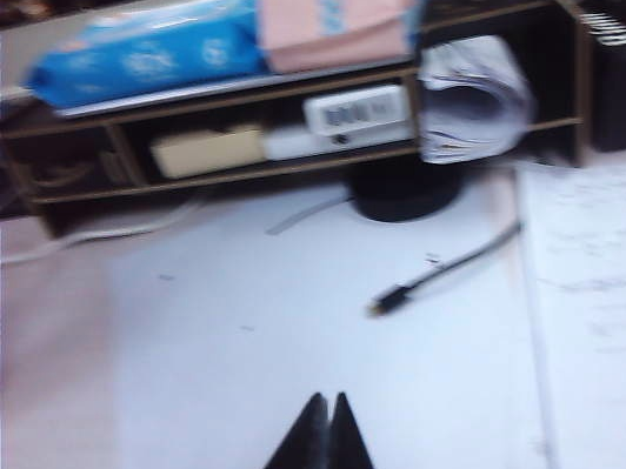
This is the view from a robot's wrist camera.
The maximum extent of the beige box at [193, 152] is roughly 3.6 in.
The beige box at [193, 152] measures 1.4 in across.
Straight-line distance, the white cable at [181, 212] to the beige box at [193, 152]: 3.0 in.
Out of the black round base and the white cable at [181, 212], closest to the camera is the black round base.
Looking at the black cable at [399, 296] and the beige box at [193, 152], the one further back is the beige box.
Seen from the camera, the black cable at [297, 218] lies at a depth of 18.0 in.
